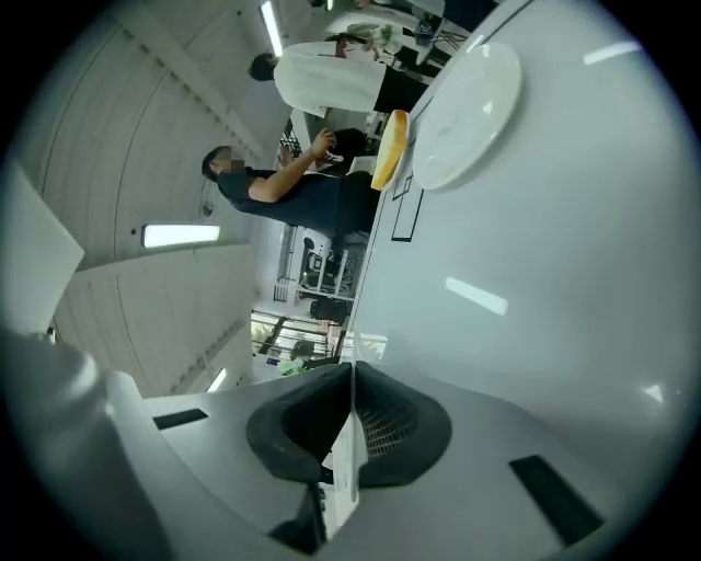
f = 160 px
Question: What is the distance between the camera and the point at (428, 292)?
Answer: About 5.1 inches

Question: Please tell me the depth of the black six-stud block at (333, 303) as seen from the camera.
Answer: Black six-stud block not found

Question: Give me the depth of the yellow sponge-like block at (390, 147).
Answer: About 7.6 inches

